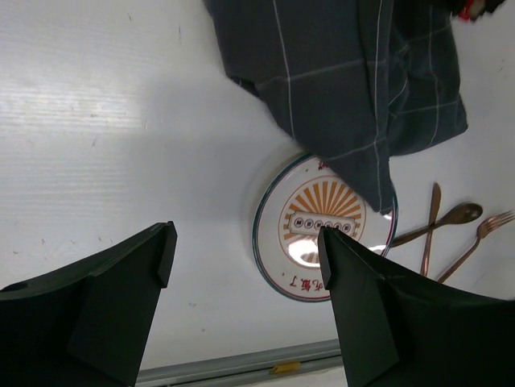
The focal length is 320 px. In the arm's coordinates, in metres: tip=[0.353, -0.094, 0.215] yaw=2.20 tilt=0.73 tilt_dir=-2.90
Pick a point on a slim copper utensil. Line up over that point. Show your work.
Slim copper utensil: pixel (465, 213)
Where the gripper would land: (192, 172)
Gap right in the image ≈ 0.397 m
Gap up in the image ≈ -0.076 m
Image right, in the arm's axes = (cos(yaw), sin(yaw)) = (cos(2.20), sin(2.20)) = (-0.589, 0.808)
Image up, in the arm's axes = (-sin(yaw), cos(yaw)) = (-0.808, -0.589)
Move = gap right × image right + gap up × image up = 0.397 × (-0.589, 0.808) + (-0.076) × (-0.808, -0.589) = (-0.172, 0.366) m
Goal = tip + move = (0.353, -0.094) + (-0.172, 0.366) = (0.181, 0.272) m
Length of the move = √((-0.172)² + 0.366²) = 0.404 m
Lined up to begin with (within 0.02 m)? 0.404 ≥ 0.02, so no
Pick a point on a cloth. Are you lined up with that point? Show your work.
Cloth: pixel (356, 76)
Where the gripper would land: (192, 172)
Gap right in the image ≈ 0.150 m
Gap up in the image ≈ 0.095 m
Image right, in the arm's axes = (cos(yaw), sin(yaw)) = (cos(2.20), sin(2.20)) = (-0.589, 0.808)
Image up, in the arm's axes = (-sin(yaw), cos(yaw)) = (-0.808, -0.589)
Move = gap right × image right + gap up × image up = 0.150 × (-0.589, 0.808) + 0.095 × (-0.808, -0.589) = (-0.165, 0.065) m
Goal = tip + move = (0.353, -0.094) + (-0.165, 0.065) = (0.188, -0.029) m
Length of the move = √((-0.165)² + 0.065²) = 0.177 m
Lined up (within 0.02 m)? 0.177 ≥ 0.02, so no
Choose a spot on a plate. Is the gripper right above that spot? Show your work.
Plate: pixel (306, 197)
Where the gripper would land: (192, 172)
Gap right in the image ≈ 0.135 m
Gap up in the image ≈ -0.037 m
Image right, in the arm's axes = (cos(yaw), sin(yaw)) = (cos(2.20), sin(2.20)) = (-0.589, 0.808)
Image up, in the arm's axes = (-sin(yaw), cos(yaw)) = (-0.808, -0.589)
Move = gap right × image right + gap up × image up = 0.135 × (-0.589, 0.808) + (-0.037) × (-0.808, -0.589) = (-0.050, 0.131) m
Goal = tip + move = (0.353, -0.094) + (-0.050, 0.131) = (0.303, 0.037) m
Length of the move = √((-0.050)² + 0.131²) = 0.140 m
Lined up (within 0.02 m)? 0.140 ≥ 0.02, so no
